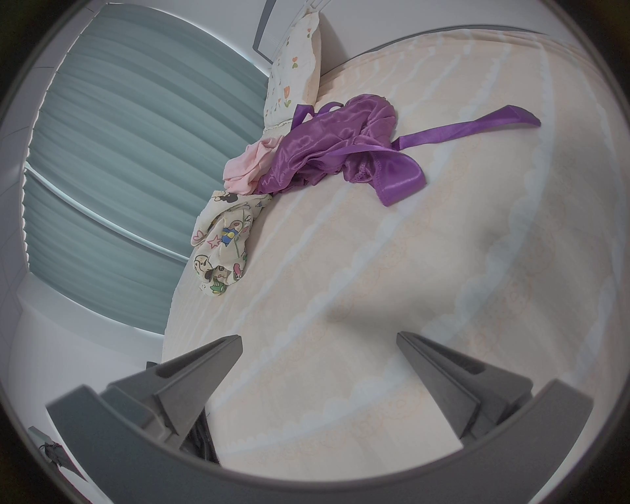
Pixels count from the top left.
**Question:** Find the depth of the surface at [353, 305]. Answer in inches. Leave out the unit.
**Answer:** 4.8

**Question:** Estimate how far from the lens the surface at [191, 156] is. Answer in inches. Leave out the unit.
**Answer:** 42.2

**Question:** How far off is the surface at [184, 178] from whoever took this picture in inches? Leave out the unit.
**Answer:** 44.7

